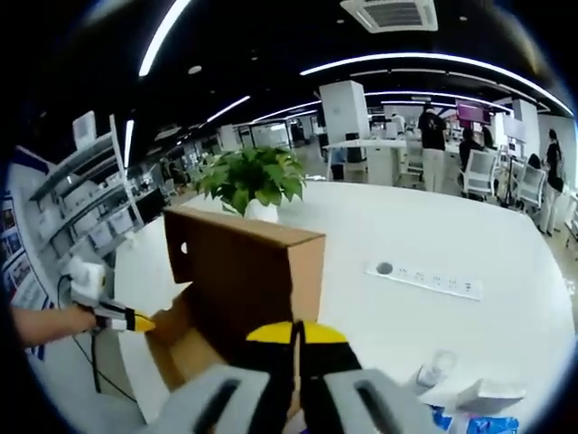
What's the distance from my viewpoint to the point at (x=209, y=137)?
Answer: 5.3 m
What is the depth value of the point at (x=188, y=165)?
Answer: 5.2 m
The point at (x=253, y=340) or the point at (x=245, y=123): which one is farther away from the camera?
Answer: the point at (x=245, y=123)
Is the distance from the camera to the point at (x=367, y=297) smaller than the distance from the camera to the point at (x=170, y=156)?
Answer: yes
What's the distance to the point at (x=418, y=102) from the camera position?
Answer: 4.0 m
